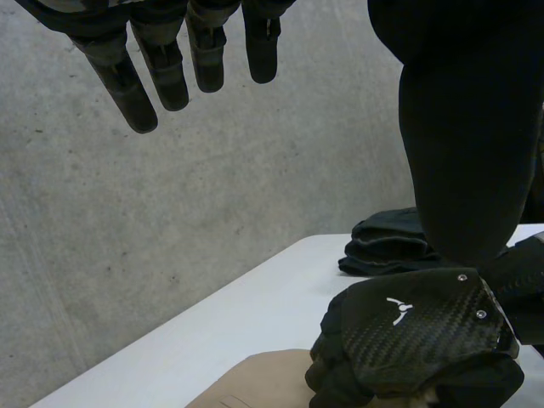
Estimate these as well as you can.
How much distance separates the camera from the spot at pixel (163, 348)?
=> 579 mm
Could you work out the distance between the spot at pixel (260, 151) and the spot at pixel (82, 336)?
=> 593 mm
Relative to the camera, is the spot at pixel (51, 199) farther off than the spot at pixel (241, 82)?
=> no
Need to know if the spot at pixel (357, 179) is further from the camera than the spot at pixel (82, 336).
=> yes
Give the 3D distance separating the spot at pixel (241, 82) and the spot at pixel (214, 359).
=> 693 mm
